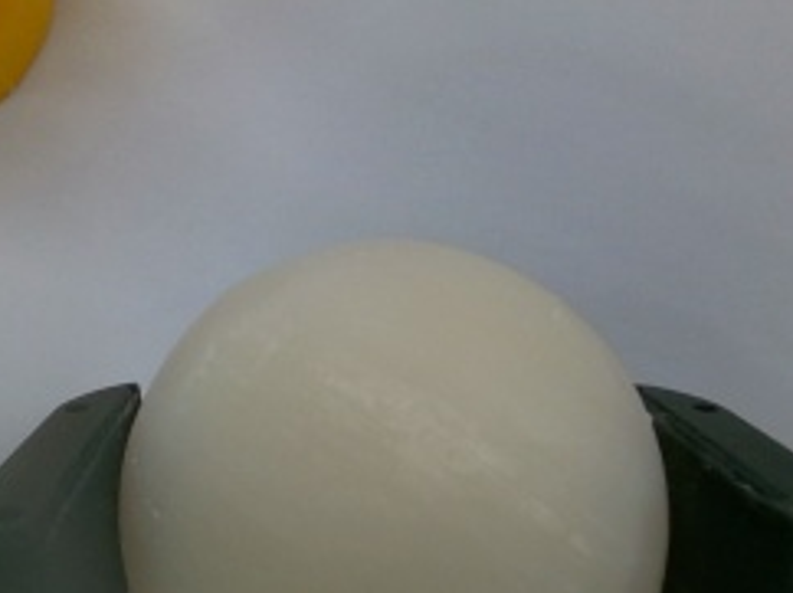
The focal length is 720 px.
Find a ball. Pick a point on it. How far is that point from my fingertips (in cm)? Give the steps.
Where the fingertips would meet: pixel (376, 427), depth ≈ 11.2 cm
Ball: pixel (394, 506), depth ≈ 7.1 cm
Forward = object depth − fingertip depth = 7.1 − 11.2 = -4.1 cm
Right of the fingertips ≈ -0.1 cm
Down from the fingertips ≈ 0.5 cm
Distance = √(forward² + right² + down²) = √((-4.1)² + (-0.1)² + 0.5²) = 4.1 cm
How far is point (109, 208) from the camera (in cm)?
15.6
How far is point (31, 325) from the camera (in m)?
0.151
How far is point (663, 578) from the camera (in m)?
0.088
